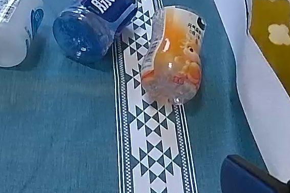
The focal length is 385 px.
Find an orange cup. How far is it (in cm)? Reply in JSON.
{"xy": [175, 55], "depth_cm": 35.6}
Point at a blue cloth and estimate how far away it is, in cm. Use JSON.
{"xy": [39, 122], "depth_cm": 37.2}
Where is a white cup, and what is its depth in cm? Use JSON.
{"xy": [11, 35], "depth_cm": 38.3}
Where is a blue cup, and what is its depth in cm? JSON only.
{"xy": [98, 19], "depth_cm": 38.8}
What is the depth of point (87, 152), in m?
0.351
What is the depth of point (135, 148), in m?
0.355
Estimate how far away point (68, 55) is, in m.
0.426
